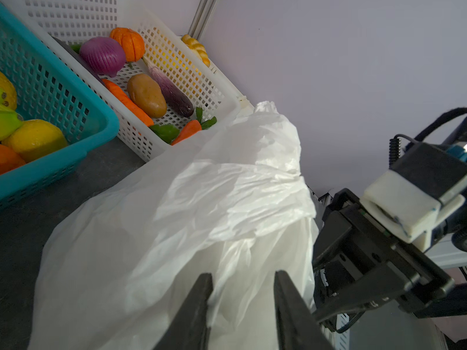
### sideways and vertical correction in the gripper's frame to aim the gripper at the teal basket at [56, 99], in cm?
Shift 24 centimetres left and 5 centimetres up.

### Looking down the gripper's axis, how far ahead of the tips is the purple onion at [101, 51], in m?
That'd be 0.35 metres.

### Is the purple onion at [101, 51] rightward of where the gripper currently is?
No

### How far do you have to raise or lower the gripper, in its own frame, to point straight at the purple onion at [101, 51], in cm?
Shift 11 centimetres up.

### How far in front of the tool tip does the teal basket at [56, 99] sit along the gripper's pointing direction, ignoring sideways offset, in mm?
Approx. 214 millimetres.

